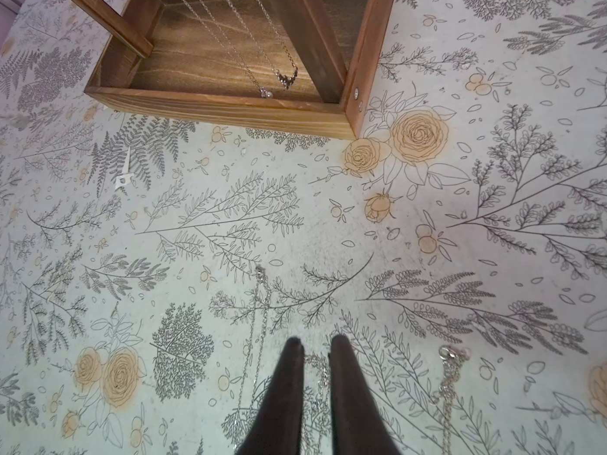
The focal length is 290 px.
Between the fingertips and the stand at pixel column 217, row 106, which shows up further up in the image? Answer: the stand at pixel column 217, row 106
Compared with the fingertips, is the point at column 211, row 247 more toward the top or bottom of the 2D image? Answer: top
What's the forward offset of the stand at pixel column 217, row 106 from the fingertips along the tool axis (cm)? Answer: 17.0 centimeters
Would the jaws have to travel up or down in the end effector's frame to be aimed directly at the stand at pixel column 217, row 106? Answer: up
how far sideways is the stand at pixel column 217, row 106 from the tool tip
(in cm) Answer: left: 7.8 centimeters
